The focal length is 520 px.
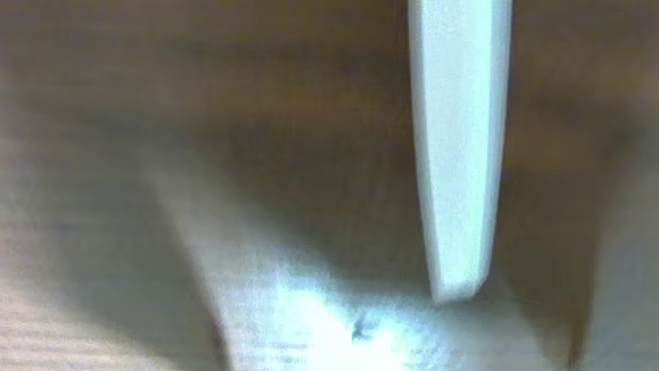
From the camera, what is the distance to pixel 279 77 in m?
0.076

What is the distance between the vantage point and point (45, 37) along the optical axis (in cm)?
7.7

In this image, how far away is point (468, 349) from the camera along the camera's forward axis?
9.3 centimetres

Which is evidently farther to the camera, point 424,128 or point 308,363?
point 308,363

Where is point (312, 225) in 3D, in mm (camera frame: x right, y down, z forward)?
(-3, 7, 85)

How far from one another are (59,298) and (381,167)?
0.062 m

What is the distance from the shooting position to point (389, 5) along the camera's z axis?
0.233 ft

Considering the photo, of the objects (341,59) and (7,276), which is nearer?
(341,59)

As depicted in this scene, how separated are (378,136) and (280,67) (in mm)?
17

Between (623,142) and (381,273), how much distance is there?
1.73 inches

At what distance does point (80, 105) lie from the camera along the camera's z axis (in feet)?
0.266

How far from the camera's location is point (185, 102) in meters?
0.079

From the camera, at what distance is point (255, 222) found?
86mm

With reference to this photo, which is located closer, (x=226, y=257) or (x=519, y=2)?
(x=519, y=2)

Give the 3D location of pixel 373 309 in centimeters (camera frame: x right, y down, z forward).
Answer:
(0.8, 2.2, 9.1)

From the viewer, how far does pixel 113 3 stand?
7.5 centimetres

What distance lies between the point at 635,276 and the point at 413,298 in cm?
3.9

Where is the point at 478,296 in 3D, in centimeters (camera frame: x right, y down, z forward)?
(2.6, 2.0, 8.8)

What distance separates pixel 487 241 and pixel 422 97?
0.027 metres

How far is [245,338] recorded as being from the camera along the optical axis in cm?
9.6

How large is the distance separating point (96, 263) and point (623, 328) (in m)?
0.095
